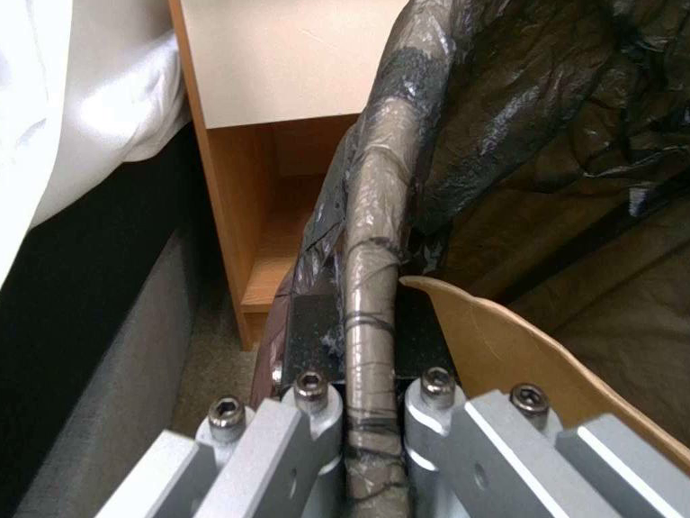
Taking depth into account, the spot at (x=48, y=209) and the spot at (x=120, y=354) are 0.163 m apart.
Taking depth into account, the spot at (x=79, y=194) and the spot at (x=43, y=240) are 0.042 m apart.
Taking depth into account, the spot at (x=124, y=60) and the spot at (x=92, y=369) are 0.222 m apart.
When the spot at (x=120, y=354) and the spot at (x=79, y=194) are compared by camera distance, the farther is the spot at (x=120, y=354).
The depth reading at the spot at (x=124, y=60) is 0.406 m.
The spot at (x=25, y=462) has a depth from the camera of 0.303 m.
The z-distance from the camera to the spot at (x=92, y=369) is 0.379 m.
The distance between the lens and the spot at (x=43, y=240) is 0.298 m.
